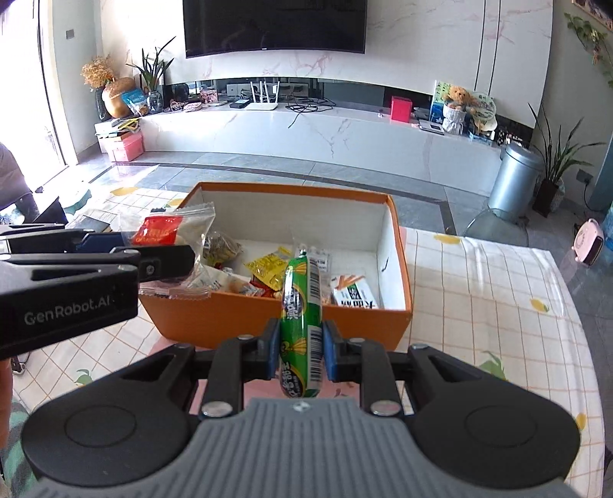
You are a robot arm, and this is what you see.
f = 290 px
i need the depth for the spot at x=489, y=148 1307mm.
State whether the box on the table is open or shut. The box is open at the top.
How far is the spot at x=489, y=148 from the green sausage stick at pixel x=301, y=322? 1721mm.
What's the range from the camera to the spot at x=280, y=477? 38mm.
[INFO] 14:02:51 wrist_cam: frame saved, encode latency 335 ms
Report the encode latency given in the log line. 335 ms
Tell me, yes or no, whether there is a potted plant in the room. Yes, there is.
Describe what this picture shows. A black gripper holds a slim green packet in front of an open box of packaged items on a table with a checked cloth, with a living room and a wall-mounted screen behind.
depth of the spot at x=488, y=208 1389mm.
